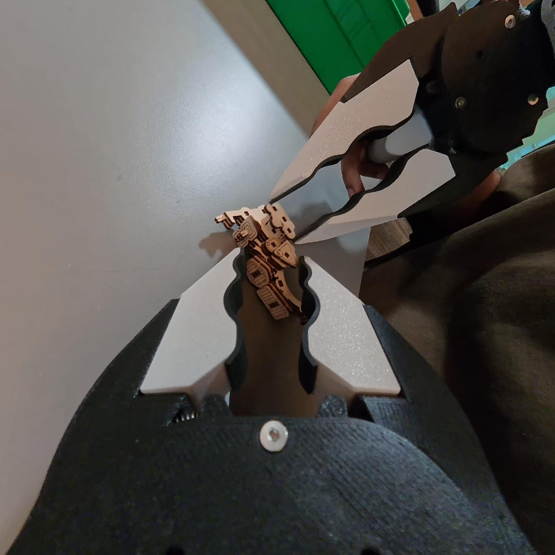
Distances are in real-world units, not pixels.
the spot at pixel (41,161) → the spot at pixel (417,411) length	16.9 cm
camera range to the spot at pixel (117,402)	6.0 cm
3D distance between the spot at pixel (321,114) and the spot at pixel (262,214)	8.0 cm
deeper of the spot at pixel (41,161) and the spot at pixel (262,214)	the spot at pixel (262,214)
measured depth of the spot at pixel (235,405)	12.9 cm
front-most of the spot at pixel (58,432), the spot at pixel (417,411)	the spot at pixel (417,411)
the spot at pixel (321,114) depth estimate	15.9 cm
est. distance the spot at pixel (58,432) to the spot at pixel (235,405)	7.3 cm
